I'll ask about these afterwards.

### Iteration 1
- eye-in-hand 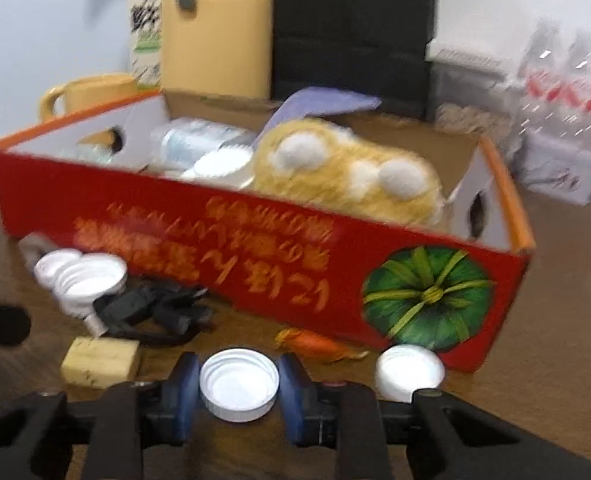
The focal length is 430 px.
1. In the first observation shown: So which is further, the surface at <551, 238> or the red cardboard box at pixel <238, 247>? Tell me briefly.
That would be the surface at <551, 238>.

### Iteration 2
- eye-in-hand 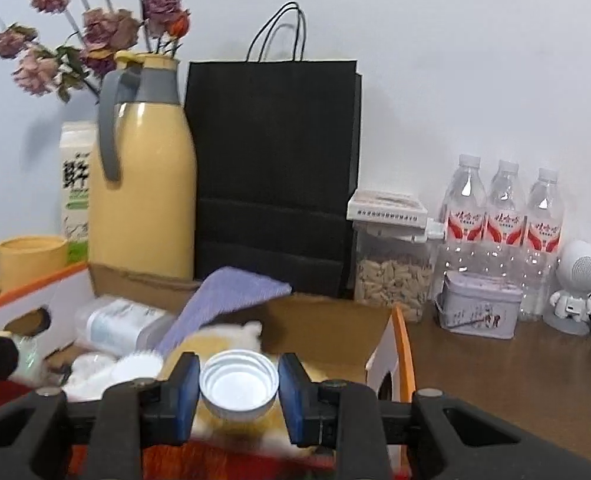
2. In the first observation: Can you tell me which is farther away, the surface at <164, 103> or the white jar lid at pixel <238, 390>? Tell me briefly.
The farther one is the surface at <164, 103>.
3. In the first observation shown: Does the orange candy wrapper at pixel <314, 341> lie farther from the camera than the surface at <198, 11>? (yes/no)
No
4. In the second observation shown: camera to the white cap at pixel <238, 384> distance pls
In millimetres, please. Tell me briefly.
Looks like 130 mm.
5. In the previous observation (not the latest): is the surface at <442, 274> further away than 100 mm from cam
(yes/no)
Yes
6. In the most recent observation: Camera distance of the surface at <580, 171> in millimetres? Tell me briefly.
580 mm from the camera.
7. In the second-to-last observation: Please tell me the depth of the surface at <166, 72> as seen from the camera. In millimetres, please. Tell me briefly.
Looks like 487 mm.
